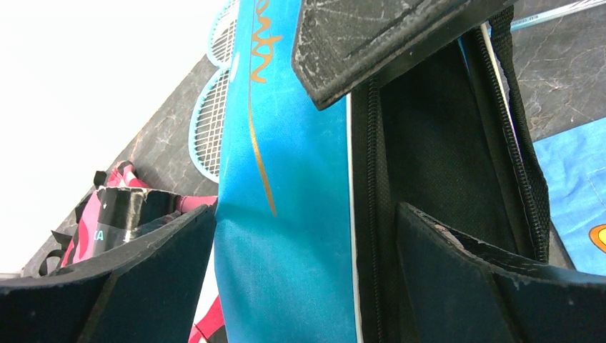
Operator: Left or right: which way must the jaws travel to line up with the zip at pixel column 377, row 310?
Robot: Right.
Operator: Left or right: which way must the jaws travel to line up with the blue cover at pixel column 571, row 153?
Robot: Right.
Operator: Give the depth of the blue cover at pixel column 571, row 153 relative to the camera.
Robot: 7.7 inches.
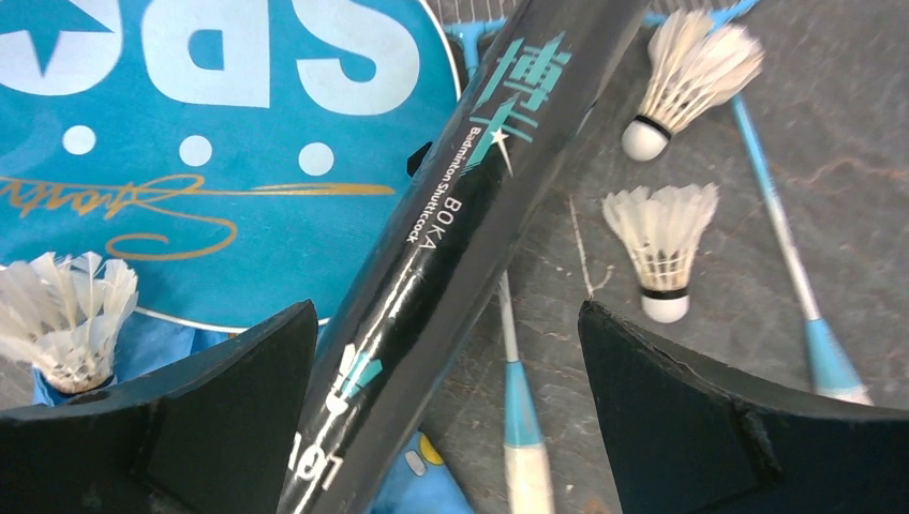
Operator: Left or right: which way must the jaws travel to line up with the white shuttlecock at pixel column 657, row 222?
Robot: Right.
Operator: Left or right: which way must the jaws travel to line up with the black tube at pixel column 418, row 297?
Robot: Left.
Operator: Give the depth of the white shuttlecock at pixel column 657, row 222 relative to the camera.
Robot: 10.1 inches.
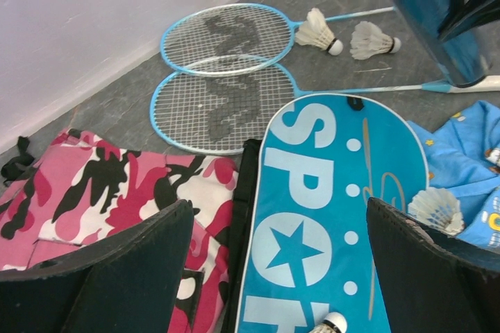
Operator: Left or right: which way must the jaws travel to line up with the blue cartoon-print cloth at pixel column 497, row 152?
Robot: Right.
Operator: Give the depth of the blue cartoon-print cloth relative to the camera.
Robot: 17.0 inches.
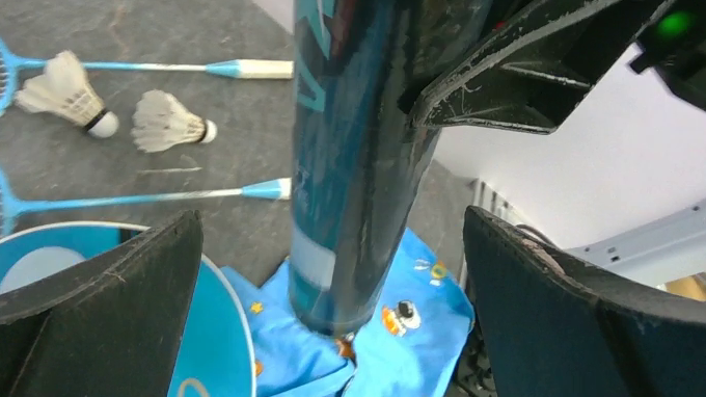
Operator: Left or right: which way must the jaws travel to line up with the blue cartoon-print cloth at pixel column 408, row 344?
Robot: Right.
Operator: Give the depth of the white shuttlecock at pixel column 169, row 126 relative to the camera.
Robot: 17.5 inches.
